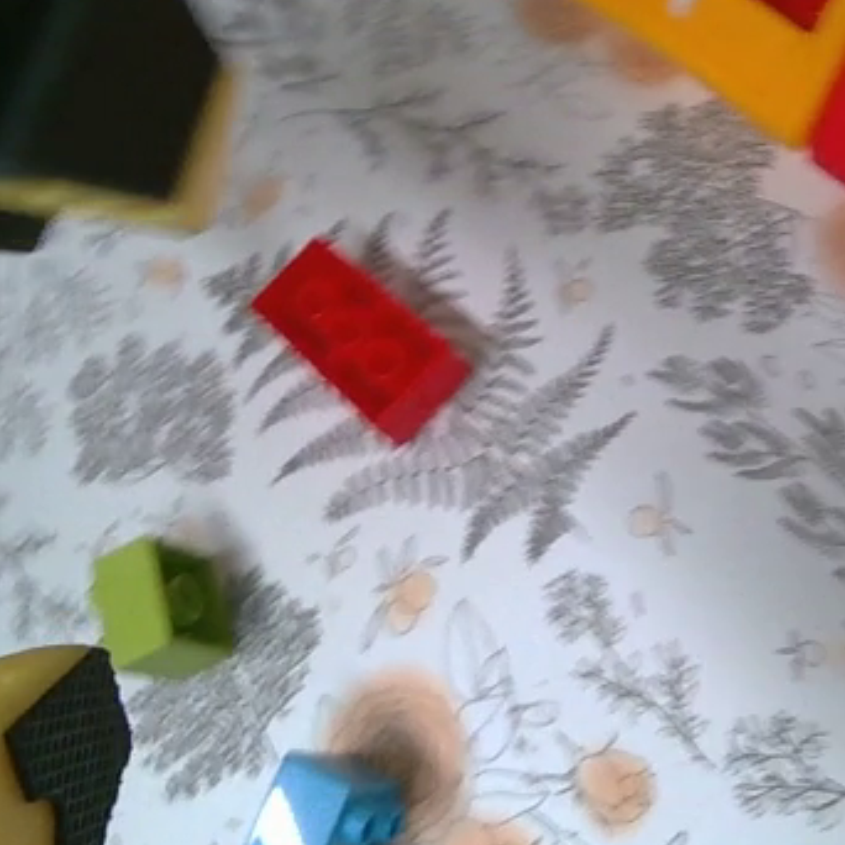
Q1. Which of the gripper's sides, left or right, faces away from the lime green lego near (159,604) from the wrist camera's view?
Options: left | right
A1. right

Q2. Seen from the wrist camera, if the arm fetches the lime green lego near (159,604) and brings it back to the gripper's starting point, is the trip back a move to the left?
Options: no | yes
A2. no

